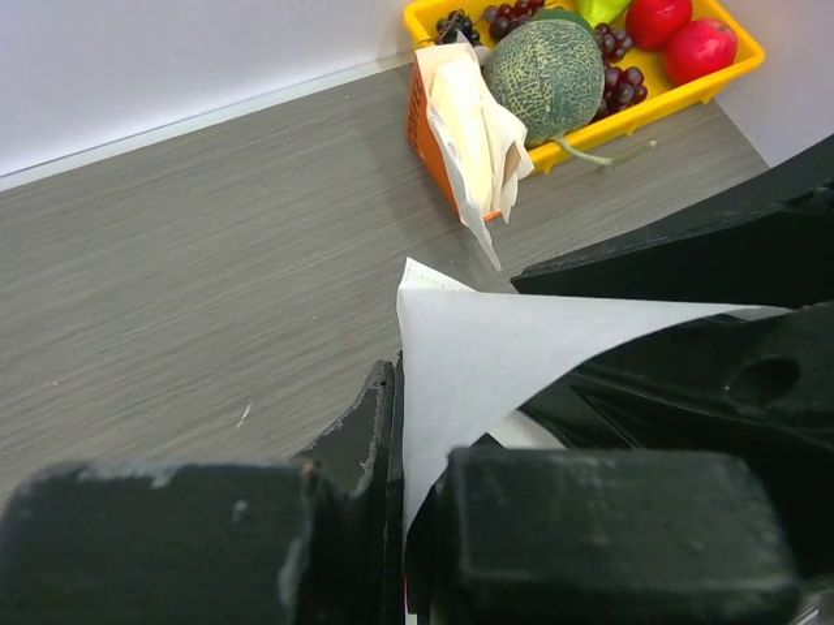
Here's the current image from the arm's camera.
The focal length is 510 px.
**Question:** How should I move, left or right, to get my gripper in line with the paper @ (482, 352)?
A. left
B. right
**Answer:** B

